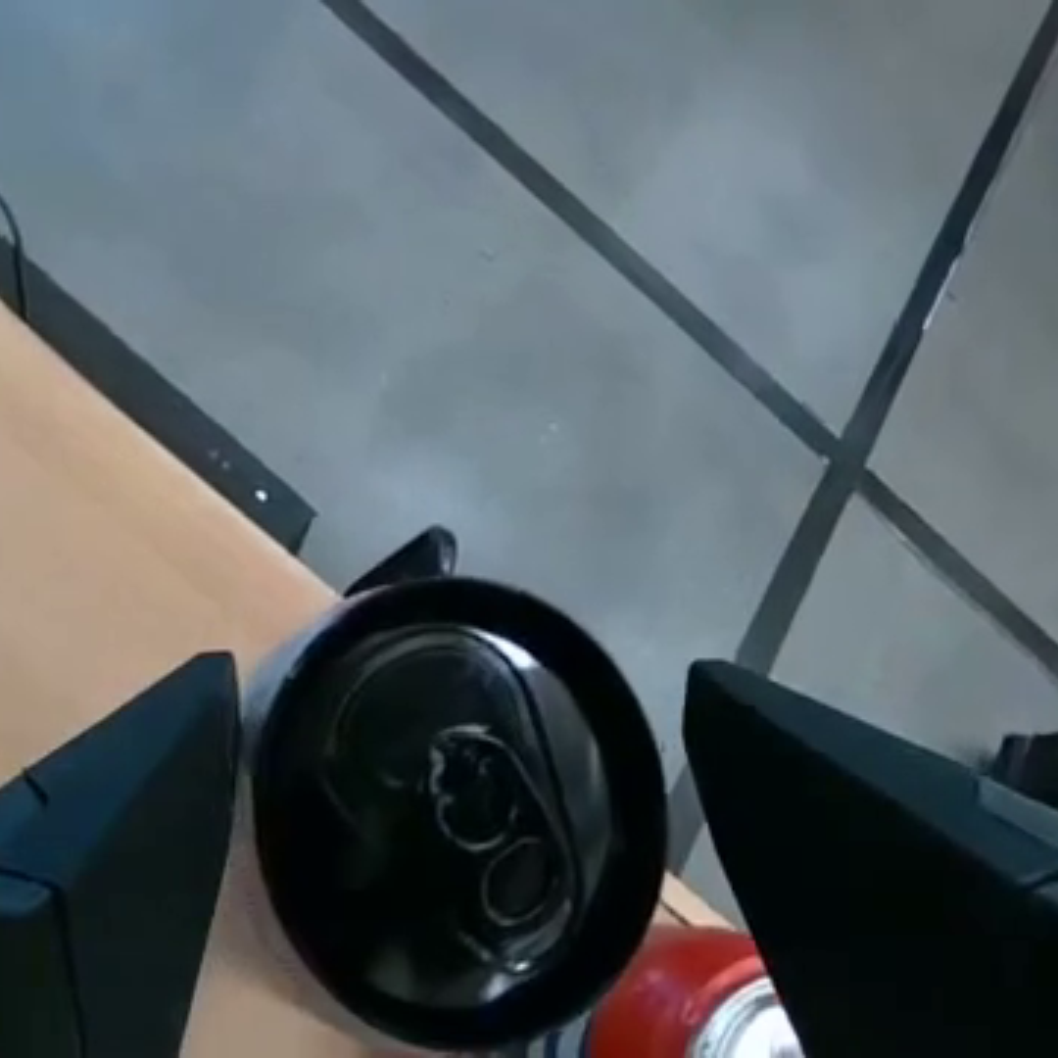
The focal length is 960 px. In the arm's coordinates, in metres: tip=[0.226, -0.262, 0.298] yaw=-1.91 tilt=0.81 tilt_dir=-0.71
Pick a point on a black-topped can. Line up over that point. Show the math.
Black-topped can: at (456, 794)
Where the gripper would land: (465, 702)
Gap right in the image: about 0.000 m
Gap up in the image: about -0.011 m
Image right, in the arm's axes = (cos(yaw), sin(yaw)) = (cos(-1.91), sin(-1.91)) = (-0.333, -0.943)
Image up, in the arm's axes = (-sin(yaw), cos(yaw)) = (0.943, -0.333)
Move = gap right * image right + gap up * image up = 0.000 * (-0.333, -0.943) + (-0.011) * (0.943, -0.333) = (-0.010, 0.004) m
Target = tip + move = (0.226, -0.262) + (-0.010, 0.004) = (0.216, -0.258) m
Length of the move = sqrt((-0.010)^2 + 0.004^2) = 0.011 m
Lined up before moving (within 0.02 m)? 0.011 < 0.02, so yes
